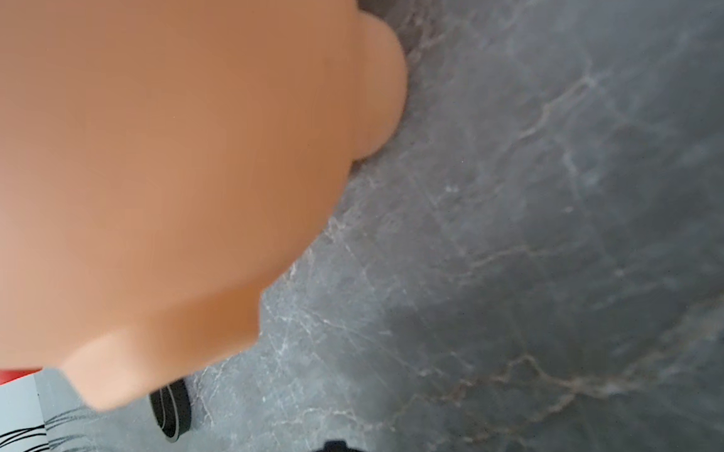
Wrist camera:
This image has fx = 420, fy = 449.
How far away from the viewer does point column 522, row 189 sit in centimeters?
approx. 8 centimetres
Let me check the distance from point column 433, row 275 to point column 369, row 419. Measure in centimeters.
approx. 4 centimetres
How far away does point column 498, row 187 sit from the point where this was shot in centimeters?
approx. 8 centimetres
